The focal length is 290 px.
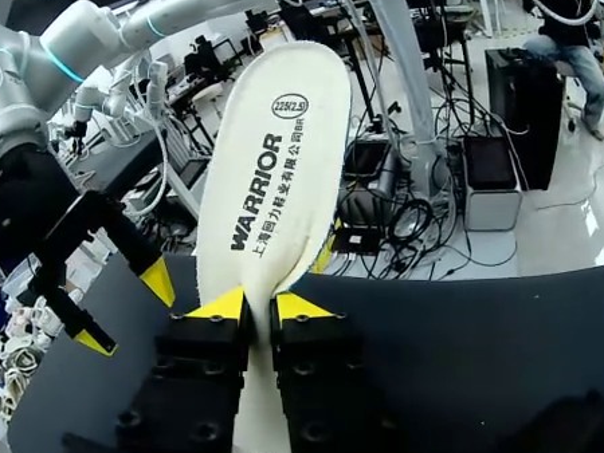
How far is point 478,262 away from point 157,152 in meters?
1.51

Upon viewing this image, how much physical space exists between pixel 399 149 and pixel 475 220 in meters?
0.48

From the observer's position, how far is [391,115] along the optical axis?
1967 millimetres

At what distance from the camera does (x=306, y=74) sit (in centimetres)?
12.9

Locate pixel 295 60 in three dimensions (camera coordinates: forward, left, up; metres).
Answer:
(0.131, 0.001, 0.087)

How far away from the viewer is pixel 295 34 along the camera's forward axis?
2784 mm

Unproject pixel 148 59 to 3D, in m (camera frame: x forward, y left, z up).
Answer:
(1.216, 0.848, 0.929)

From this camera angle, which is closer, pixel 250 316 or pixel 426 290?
pixel 250 316

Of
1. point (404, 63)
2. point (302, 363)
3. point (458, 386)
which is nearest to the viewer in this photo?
point (302, 363)

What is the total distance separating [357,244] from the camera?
120.0 centimetres

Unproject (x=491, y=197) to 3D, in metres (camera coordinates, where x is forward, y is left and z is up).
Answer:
(0.845, -0.682, 0.074)

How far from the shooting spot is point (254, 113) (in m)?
0.13

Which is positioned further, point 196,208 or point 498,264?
point 196,208

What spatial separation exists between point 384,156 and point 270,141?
1094mm

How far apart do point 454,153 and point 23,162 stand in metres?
1.32

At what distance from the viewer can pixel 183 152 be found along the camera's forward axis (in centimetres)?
182.2

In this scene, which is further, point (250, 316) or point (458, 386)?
point (458, 386)

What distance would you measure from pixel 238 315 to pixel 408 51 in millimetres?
928

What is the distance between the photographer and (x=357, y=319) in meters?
0.31

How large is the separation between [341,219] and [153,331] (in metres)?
0.98

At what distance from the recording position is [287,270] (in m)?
0.11

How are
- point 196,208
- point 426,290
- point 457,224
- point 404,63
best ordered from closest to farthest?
point 426,290 → point 404,63 → point 457,224 → point 196,208

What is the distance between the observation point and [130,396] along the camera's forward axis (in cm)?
30.8
